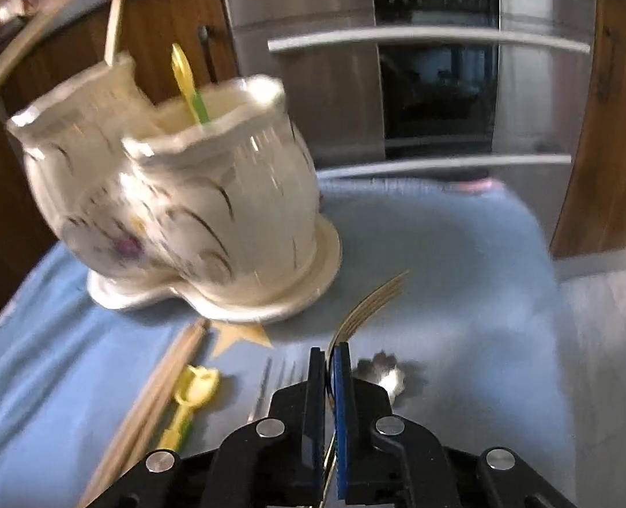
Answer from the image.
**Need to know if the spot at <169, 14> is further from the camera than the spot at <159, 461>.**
yep

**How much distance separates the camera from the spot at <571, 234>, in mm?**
660 millimetres

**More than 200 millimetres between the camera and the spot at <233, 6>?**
yep

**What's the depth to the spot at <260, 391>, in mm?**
169 millimetres

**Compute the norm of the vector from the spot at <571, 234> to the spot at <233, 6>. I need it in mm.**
807 millimetres

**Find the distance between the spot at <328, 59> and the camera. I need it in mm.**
452 millimetres

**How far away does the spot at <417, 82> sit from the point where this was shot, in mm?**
470 millimetres

